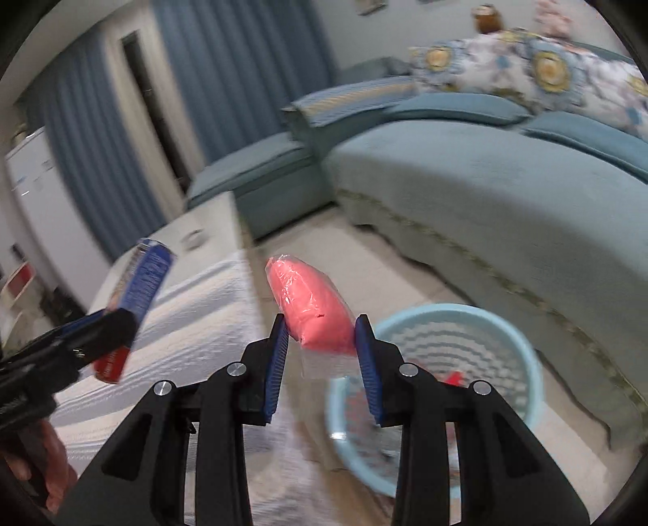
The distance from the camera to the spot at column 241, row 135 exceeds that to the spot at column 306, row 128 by 78.0 centimeters.
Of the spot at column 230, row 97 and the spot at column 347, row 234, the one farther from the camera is the spot at column 230, row 97.
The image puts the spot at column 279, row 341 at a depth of 9.8 centimeters.
